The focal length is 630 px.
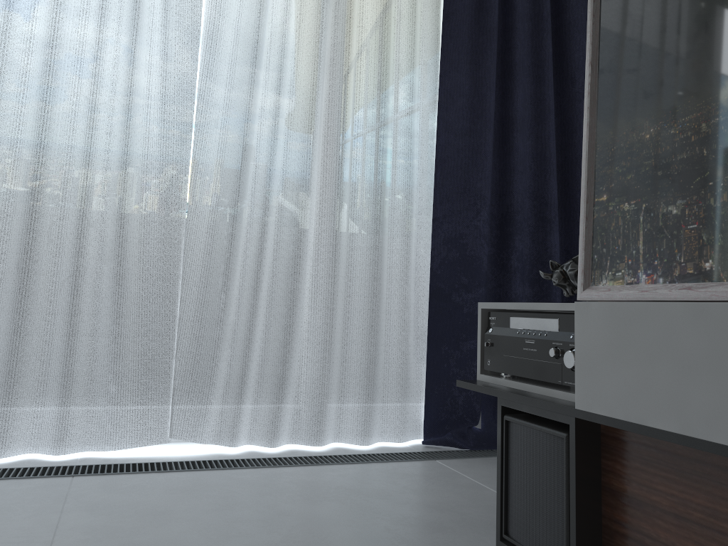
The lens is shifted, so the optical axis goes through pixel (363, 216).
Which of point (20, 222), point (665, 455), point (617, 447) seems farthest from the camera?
point (20, 222)

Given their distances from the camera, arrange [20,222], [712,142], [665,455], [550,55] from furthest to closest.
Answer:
[550,55] → [20,222] → [665,455] → [712,142]

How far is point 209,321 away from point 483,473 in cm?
98

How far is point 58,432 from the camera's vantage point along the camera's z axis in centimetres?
185

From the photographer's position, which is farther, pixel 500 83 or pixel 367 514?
pixel 500 83

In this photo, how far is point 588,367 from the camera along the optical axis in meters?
1.08

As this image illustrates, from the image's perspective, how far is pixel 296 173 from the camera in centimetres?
222

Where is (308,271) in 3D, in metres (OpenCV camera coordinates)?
(-0.20, 0.19, 2.20)

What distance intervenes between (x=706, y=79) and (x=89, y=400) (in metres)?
1.84

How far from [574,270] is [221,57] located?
138 cm

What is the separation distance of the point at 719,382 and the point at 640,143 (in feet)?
1.33

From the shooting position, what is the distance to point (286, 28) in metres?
2.26

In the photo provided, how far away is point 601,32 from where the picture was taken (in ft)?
3.91

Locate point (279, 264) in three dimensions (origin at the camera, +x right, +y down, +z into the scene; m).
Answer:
(-0.29, 0.16, 2.19)

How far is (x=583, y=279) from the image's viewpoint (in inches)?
44.3

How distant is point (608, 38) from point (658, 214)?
0.37 meters

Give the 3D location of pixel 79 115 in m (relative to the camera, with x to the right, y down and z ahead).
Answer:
(-0.91, -0.33, 2.02)

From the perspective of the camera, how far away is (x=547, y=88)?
2.58 metres

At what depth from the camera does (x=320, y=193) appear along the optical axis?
2.27m

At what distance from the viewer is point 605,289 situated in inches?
42.2

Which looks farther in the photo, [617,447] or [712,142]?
[617,447]

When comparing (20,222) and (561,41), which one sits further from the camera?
(561,41)

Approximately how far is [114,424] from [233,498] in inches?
22.5
